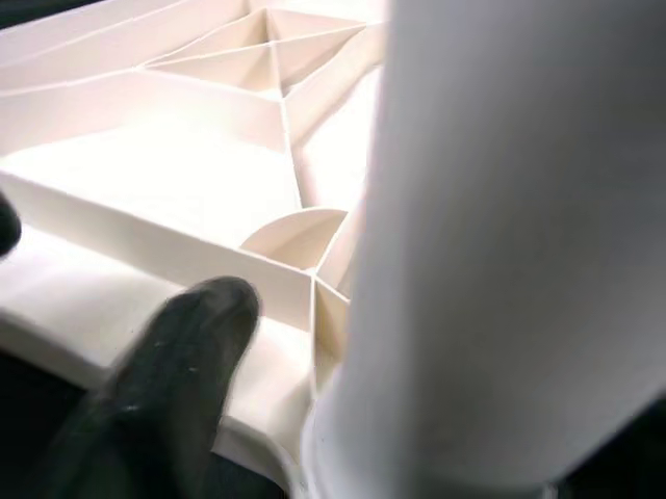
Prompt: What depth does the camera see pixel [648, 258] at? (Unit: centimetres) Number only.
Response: 4.5

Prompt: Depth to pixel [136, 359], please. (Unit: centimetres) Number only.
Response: 6.3

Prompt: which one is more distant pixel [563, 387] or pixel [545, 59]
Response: pixel [563, 387]

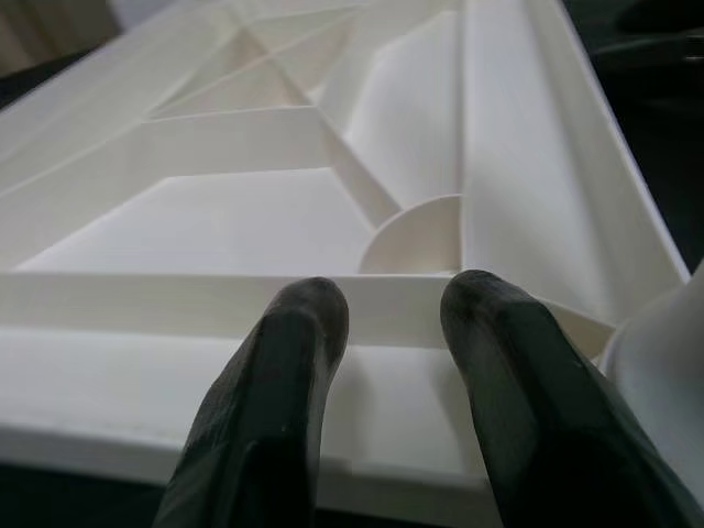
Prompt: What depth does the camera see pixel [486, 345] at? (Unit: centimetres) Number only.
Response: 7.6

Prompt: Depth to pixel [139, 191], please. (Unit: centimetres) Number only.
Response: 21.4

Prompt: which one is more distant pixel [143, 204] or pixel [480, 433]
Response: pixel [143, 204]

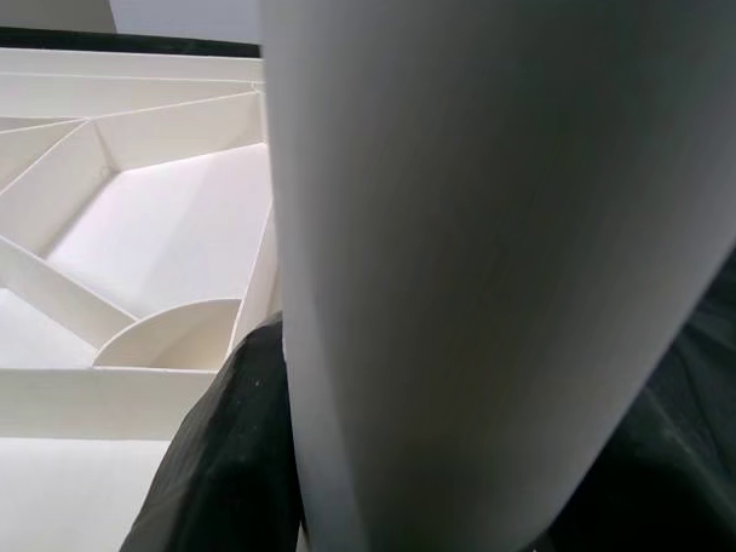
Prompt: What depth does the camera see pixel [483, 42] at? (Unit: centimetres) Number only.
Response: 4.1

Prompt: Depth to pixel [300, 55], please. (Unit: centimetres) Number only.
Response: 4.9

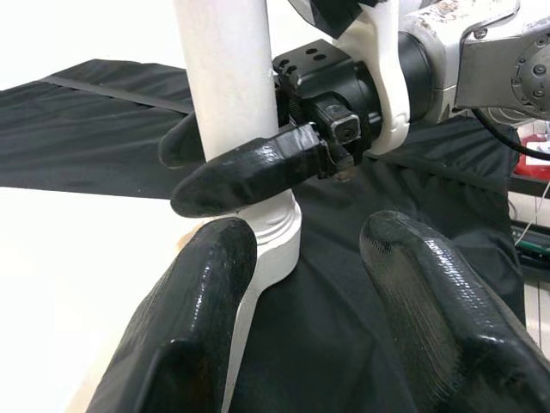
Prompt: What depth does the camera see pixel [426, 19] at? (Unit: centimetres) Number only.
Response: 16.9

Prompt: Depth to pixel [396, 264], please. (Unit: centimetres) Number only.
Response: 7.6

